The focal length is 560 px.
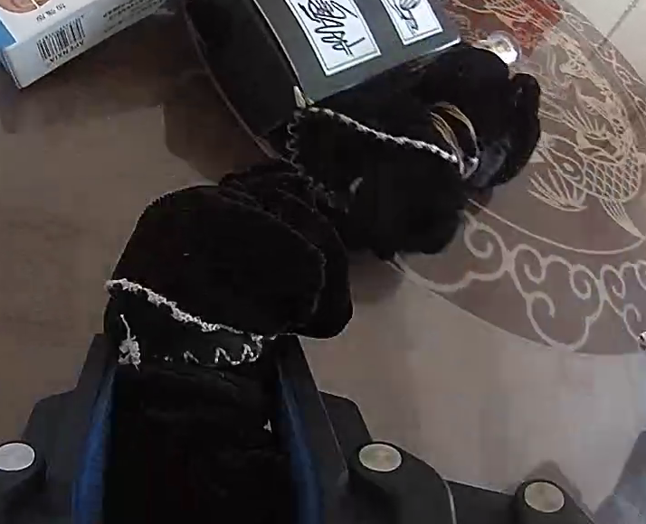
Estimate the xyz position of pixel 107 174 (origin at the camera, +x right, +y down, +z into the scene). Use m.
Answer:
(-0.065, -0.026, 0.159)

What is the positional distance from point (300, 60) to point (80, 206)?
0.08 m

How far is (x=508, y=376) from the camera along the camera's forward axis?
184mm

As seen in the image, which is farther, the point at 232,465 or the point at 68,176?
the point at 68,176

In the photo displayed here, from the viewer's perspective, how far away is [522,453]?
173 millimetres

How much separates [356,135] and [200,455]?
10.3cm

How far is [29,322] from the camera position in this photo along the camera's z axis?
0.424 feet

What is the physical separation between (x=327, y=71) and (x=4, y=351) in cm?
12.5

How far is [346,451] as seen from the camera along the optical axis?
87 millimetres

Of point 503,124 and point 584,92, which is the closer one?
point 503,124

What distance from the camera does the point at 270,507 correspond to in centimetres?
9.1

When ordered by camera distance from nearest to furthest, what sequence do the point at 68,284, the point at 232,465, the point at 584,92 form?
the point at 232,465, the point at 68,284, the point at 584,92

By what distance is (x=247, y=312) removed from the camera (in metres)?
0.11

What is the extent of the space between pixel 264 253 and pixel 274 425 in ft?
0.11

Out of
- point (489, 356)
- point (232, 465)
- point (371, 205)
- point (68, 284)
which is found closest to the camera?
point (232, 465)

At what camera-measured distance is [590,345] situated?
0.21m

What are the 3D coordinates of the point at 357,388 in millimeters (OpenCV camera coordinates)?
(11, 37, 160)

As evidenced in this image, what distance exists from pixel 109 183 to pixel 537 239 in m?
0.17

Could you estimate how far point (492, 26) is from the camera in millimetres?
304

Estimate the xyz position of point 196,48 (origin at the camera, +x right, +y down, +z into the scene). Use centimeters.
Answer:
(-4.6, -8.2, 19.9)

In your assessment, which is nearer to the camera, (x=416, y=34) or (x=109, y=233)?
(x=109, y=233)

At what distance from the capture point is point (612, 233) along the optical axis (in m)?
0.25

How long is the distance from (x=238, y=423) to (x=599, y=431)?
0.16 metres
